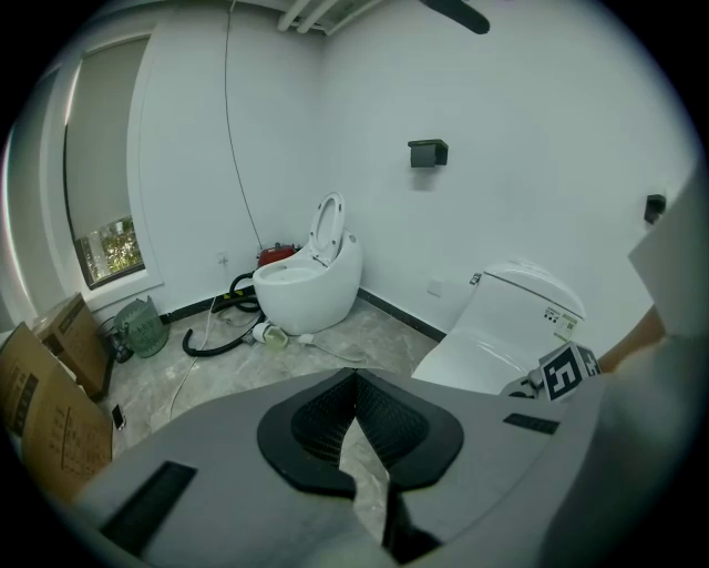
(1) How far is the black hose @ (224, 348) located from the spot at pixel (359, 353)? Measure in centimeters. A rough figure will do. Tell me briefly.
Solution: ~82 centimeters
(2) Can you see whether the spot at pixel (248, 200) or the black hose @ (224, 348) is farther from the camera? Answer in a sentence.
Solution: The spot at pixel (248, 200) is the farther one.
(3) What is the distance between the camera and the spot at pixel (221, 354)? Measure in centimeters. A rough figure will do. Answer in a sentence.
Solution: The spot at pixel (221, 354) sits about 81 centimeters away.
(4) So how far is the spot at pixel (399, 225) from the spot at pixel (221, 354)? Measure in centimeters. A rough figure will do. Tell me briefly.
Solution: roughly 136 centimeters
